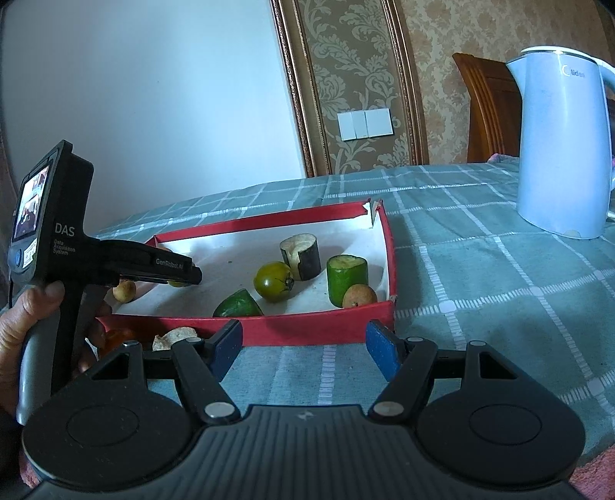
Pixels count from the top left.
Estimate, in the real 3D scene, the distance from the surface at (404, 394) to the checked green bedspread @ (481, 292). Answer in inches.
7.5 inches

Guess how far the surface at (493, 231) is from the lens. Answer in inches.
11.4 inches

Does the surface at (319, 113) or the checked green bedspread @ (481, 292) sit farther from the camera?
The surface at (319, 113)

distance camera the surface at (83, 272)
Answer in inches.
5.9 inches

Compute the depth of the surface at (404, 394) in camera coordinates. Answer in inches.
2.4 inches

